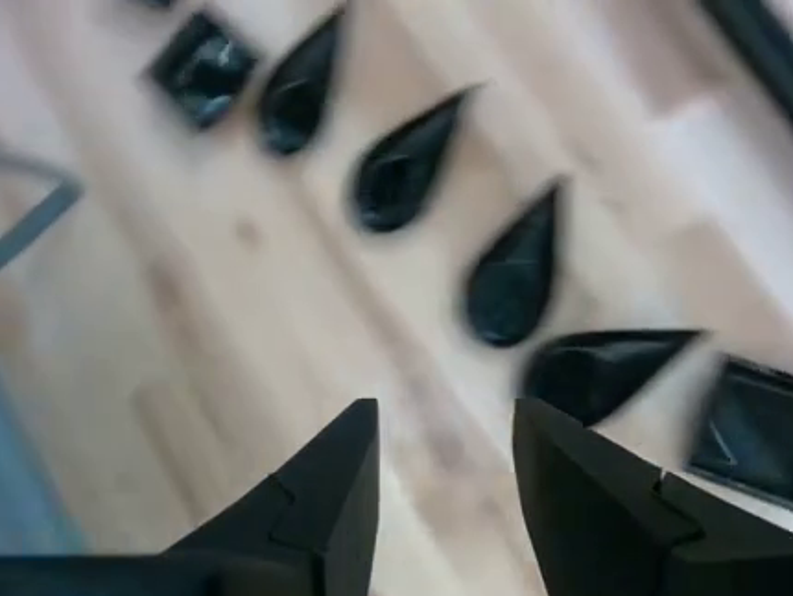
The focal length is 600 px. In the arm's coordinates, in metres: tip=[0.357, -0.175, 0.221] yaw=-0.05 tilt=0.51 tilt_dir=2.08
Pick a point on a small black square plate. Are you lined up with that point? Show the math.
Small black square plate: at (771, 414)
Spot straight below the gripper: (539, 389)
Gap right in the image: about 0.111 m
Gap up in the image: about -0.010 m
Image right, in the arm's axes = (cos(yaw), sin(yaw)) = (cos(-0.05), sin(-0.05)) = (0.999, -0.050)
Image up, in the arm's axes = (-sin(yaw), cos(yaw)) = (0.050, 0.999)
Move = gap right * image right + gap up * image up = 0.111 * (0.999, -0.050) + (-0.010) * (0.050, 0.999) = (0.110, -0.016) m
Target = tip + move = (0.357, -0.175) + (0.110, -0.016) = (0.467, -0.191) m
Distance to move = sqrt(0.110^2 + (-0.016)^2) = 0.111 m
Lined up (within 0.02 m)? 0.111 >= 0.02, so no
